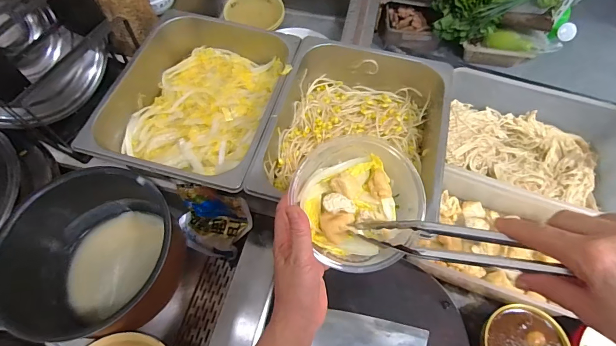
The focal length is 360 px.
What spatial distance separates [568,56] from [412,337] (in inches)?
87.91

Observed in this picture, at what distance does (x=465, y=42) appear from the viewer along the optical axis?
1757 millimetres

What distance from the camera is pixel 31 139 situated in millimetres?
617

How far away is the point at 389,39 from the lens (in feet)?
5.96

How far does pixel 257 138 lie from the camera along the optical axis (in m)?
0.54

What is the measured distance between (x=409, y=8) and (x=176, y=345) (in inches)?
72.81

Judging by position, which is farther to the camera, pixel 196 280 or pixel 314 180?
pixel 196 280

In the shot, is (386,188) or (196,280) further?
(196,280)

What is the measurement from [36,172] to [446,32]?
66.00 inches

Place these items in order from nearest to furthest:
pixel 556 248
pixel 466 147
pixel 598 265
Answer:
pixel 598 265, pixel 556 248, pixel 466 147

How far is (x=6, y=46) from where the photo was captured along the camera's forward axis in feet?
1.83

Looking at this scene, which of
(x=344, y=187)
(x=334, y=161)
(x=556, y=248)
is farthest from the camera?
(x=334, y=161)

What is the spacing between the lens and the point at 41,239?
1.764 feet

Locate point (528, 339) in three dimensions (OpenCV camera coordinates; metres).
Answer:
(0.294, 0.223, 0.479)

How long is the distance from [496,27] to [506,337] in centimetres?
168.2

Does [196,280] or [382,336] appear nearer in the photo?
[382,336]

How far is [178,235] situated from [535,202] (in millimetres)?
565

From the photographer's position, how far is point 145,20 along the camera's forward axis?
2.308ft

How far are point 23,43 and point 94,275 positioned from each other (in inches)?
15.91

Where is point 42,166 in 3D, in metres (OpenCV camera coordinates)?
(-0.447, -0.011, 0.600)

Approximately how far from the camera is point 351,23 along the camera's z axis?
0.83 m

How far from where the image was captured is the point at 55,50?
598 mm

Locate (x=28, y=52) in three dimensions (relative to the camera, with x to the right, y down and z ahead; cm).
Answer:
(-46.5, -20.2, 59.5)
